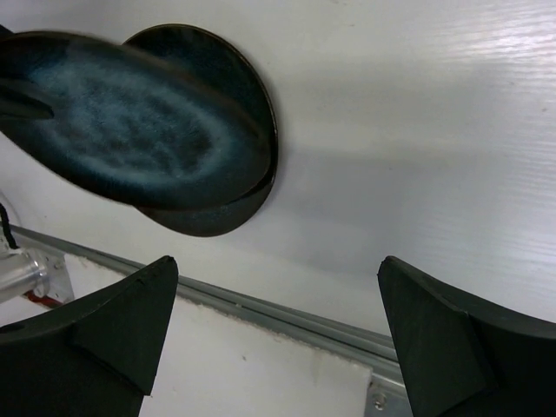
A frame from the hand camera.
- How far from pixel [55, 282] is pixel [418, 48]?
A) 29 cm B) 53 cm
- B)
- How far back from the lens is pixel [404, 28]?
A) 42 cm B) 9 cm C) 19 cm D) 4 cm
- C)
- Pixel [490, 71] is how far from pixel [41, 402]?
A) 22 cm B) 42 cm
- A)
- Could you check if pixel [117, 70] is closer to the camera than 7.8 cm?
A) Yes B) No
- B)
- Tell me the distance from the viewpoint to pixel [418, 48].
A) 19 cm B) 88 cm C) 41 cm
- A)
